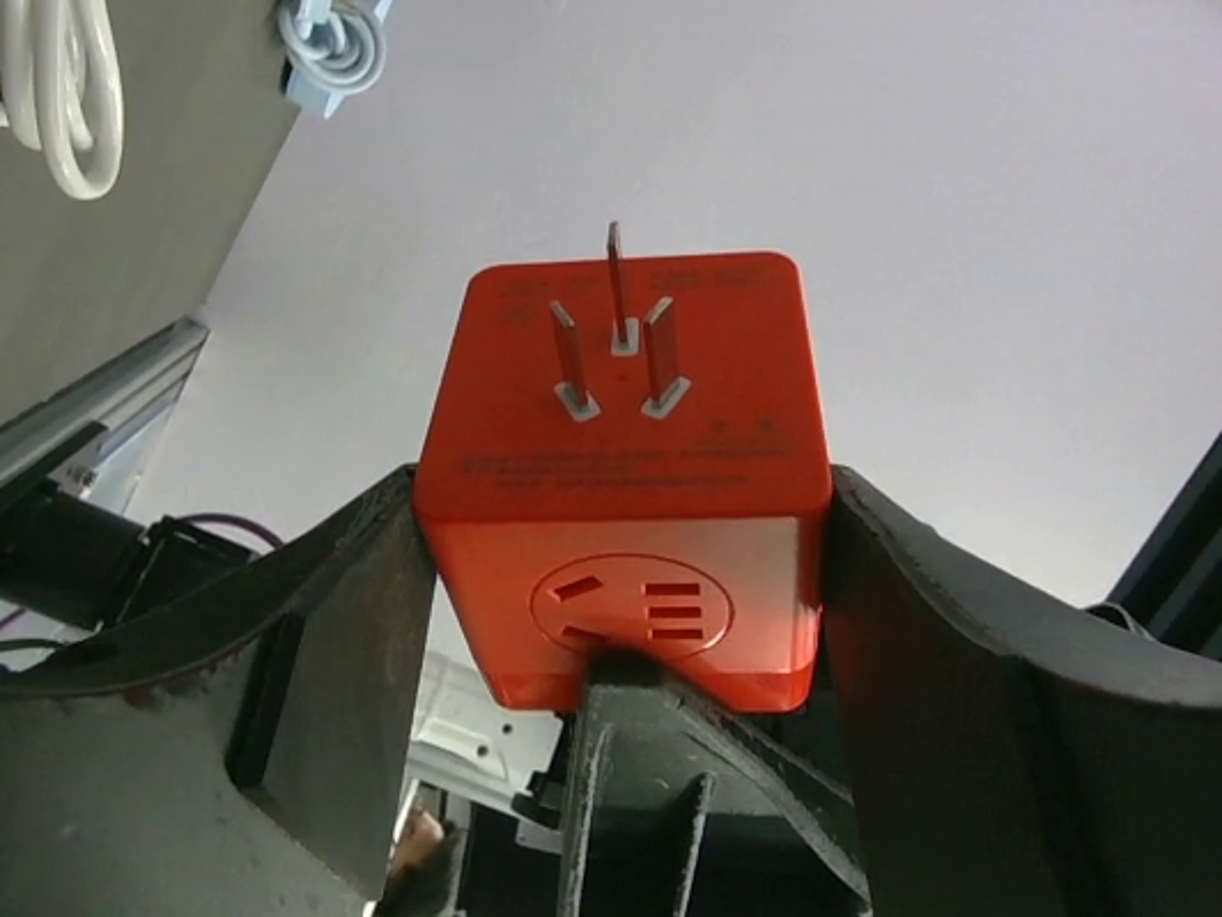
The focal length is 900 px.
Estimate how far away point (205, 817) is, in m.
0.066
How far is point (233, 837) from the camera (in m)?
0.071
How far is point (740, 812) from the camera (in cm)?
17.7
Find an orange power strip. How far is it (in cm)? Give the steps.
Pixel: (623, 490)
Edge pixels: (421, 466), (828, 470)
Size in pixels = sqrt((828 - 421)**2 + (470 - 466)**2) = 407 px
Physical size ~ 5.7 cm
Distance from the camera = focal length * physical size / size in pixels = 900 * 5.7 / 407 = 12.6 cm
